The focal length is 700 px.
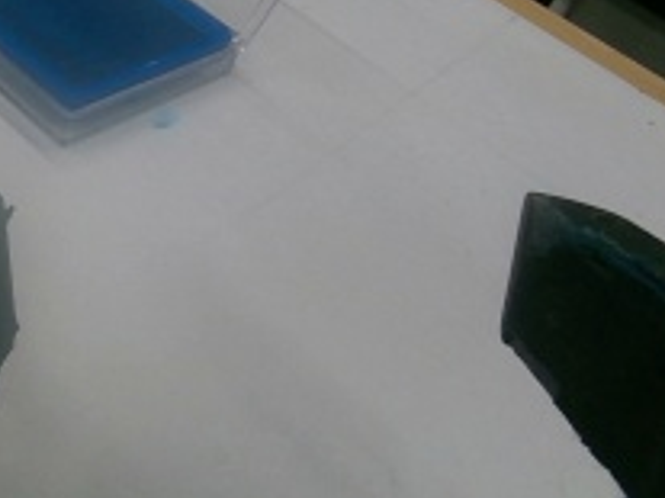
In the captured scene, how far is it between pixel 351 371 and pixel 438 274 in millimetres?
58

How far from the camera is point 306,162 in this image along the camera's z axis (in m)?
0.253

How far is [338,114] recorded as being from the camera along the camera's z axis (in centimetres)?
28.1

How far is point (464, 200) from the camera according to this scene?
27.6cm

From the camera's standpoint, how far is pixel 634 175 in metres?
0.346

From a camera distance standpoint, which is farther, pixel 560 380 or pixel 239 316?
pixel 239 316

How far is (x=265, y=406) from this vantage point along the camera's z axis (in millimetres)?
178

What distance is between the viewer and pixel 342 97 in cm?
29.1

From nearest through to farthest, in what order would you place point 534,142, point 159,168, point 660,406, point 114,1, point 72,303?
point 660,406
point 72,303
point 159,168
point 114,1
point 534,142

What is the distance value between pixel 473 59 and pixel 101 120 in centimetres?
21.4

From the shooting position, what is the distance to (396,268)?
0.771ft

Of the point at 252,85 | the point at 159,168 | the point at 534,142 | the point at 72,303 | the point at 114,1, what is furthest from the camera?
the point at 534,142

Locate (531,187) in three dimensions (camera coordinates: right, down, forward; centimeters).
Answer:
(7.9, -2.5, 30.2)

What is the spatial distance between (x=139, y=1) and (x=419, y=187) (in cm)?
12.6

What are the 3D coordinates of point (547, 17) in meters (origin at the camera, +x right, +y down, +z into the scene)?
(0.142, -0.157, 0.497)

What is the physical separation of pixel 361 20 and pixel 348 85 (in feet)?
0.208

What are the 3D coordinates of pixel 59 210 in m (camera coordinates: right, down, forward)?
(-0.078, -0.011, 0.189)

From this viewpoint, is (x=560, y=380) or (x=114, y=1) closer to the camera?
(x=560, y=380)

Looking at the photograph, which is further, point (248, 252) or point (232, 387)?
point (248, 252)

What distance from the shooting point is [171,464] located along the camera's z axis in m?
0.157

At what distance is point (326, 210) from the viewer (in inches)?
9.41

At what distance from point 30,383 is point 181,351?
39 mm

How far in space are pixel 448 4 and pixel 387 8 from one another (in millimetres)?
49
